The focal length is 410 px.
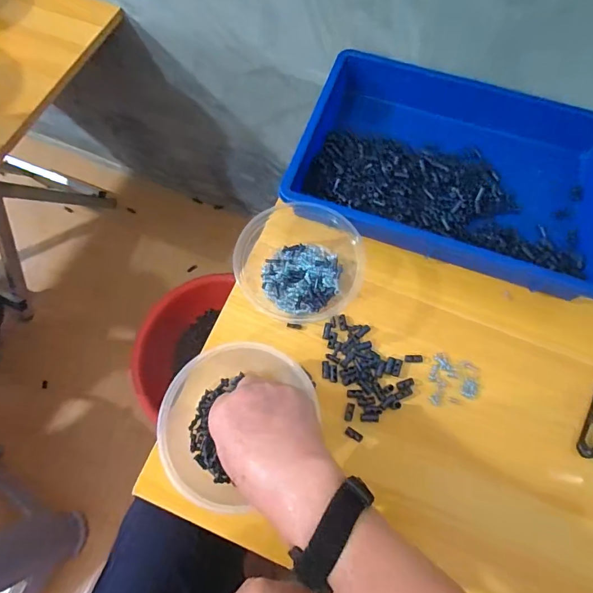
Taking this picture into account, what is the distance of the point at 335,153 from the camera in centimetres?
51.1

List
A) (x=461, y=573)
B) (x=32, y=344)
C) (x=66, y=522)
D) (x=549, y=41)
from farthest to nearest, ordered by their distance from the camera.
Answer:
1. (x=32, y=344)
2. (x=66, y=522)
3. (x=549, y=41)
4. (x=461, y=573)

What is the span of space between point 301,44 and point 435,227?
320 mm

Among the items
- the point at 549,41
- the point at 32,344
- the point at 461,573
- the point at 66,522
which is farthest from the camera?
the point at 32,344

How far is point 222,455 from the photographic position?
0.331 meters

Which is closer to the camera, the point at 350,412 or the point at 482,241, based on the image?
the point at 350,412

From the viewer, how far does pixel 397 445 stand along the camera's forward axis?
1.382ft

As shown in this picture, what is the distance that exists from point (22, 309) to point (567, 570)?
1058 mm

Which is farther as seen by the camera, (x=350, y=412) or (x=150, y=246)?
(x=150, y=246)

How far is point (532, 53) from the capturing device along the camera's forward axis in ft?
1.560

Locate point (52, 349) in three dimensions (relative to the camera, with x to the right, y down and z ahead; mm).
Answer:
(-564, 121, 955)

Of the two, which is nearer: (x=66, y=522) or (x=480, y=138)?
(x=480, y=138)

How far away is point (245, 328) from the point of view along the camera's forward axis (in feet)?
1.512

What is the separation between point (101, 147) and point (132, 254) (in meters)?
0.342

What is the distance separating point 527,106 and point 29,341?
3.490ft

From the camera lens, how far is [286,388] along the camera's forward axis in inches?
14.10

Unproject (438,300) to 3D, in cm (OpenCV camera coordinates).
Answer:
(16.1, 0.4, 46.5)

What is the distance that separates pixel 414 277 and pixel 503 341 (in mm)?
115

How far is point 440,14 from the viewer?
472 mm

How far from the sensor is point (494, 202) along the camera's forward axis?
497 millimetres

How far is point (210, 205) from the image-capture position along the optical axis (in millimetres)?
1165

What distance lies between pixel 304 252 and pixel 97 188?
0.813 metres

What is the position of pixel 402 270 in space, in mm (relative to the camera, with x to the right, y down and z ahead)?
(123, -31, 477)
